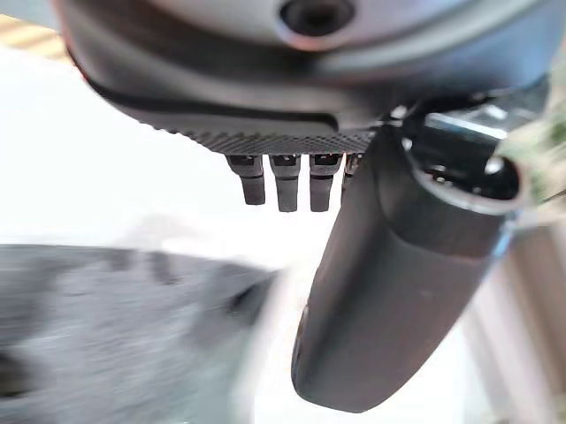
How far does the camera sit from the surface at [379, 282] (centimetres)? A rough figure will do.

The surface at [379, 282] sits about 6 cm away.

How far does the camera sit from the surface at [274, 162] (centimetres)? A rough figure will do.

The surface at [274, 162] sits about 14 cm away.

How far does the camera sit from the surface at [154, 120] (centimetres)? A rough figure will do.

The surface at [154, 120] sits about 6 cm away.

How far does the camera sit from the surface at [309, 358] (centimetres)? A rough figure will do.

The surface at [309, 358] sits about 8 cm away.

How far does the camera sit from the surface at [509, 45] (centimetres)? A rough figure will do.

The surface at [509, 45] sits about 4 cm away.

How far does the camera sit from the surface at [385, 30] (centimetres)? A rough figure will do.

The surface at [385, 30] sits about 5 cm away.

